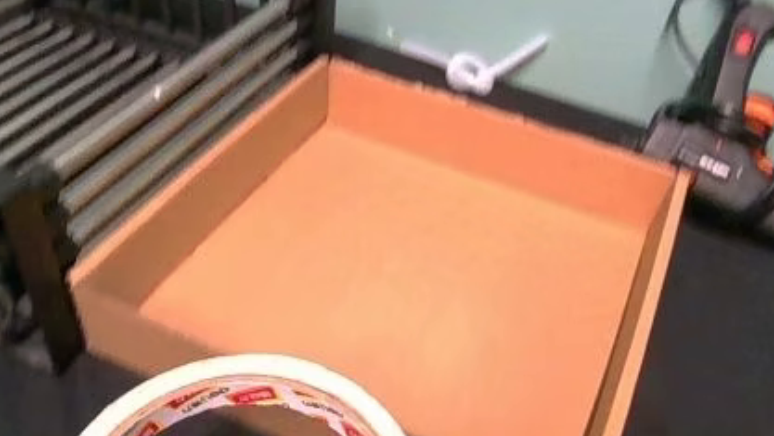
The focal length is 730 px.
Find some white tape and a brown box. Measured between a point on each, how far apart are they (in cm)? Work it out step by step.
White tape: pixel (251, 381), depth ≈ 18.9 cm
Brown box: pixel (463, 255), depth ≈ 34.9 cm
Difference across the image ≈ 7.9 cm
Depth difference = 34.9 - 18.9 = 16.0 cm
Straight-line distance = √(difference across the image² + depth difference²) = √(7.9² + 16.0²) = 17.8 cm
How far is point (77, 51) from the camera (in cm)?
44.3
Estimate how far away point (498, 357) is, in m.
0.304
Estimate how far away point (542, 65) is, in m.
0.459
